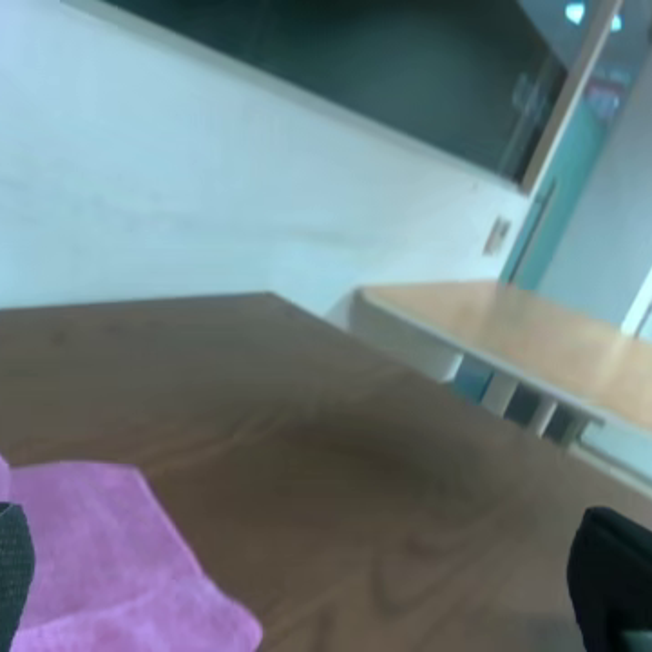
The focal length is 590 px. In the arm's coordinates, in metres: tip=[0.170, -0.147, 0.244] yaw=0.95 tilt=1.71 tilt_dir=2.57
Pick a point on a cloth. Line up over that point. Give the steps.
Cloth: pixel (124, 596)
Spot straight below the gripper: below the picture
Gap right in the picture ≈ -0.034 m
Gap up in the picture ≈ 0.233 m
Picture right, in the arm's axes = (cos(yaw), sin(yaw)) = (cos(0.95), sin(0.95)) = (0.582, 0.813)
Picture up, in the arm's axes = (-sin(yaw), cos(yaw)) = (-0.813, 0.582)
Move = gap right · picture right + gap up · picture up = -0.034 · (0.582, 0.813) + 0.233 · (-0.813, 0.582) = (-0.209, 0.108) m
Goal = tip + move = (0.170, -0.147) + (-0.209, 0.108) = (-0.039, -0.039) m
Distance to move = √((-0.209)² + 0.108²) = 0.235 m
Lined up to begin with (within 0.02 m)? 0.235 ≥ 0.02, so no
